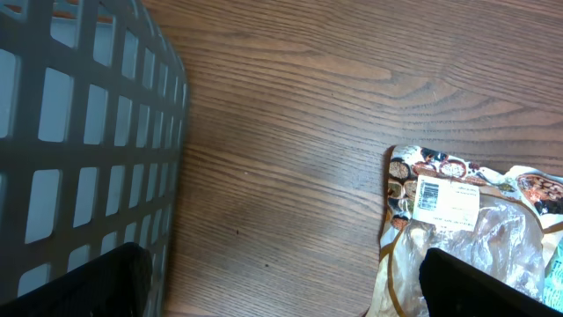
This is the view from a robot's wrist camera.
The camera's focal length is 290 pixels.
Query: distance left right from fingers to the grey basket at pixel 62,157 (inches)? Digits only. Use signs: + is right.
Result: -3.5
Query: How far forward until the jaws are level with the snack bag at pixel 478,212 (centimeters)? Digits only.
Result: 12.7
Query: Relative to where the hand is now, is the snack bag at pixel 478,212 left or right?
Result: right
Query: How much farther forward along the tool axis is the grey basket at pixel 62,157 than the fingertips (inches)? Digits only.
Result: 1.3
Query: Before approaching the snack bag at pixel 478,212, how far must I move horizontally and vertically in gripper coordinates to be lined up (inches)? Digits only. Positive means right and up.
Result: (6.6, -2.9)
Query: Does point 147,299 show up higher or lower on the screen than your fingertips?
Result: lower
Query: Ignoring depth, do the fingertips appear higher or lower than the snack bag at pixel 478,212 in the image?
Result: lower
